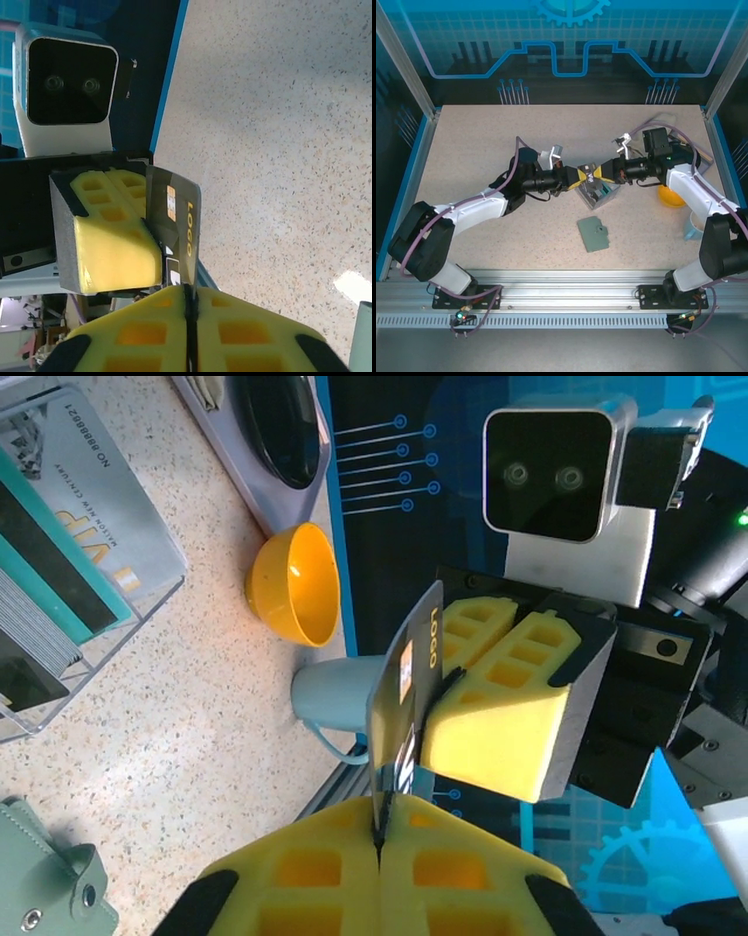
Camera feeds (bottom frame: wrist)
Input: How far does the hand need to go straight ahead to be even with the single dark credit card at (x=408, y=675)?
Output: The single dark credit card at (x=408, y=675): 10 millimetres.
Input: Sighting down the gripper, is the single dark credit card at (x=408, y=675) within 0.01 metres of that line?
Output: No
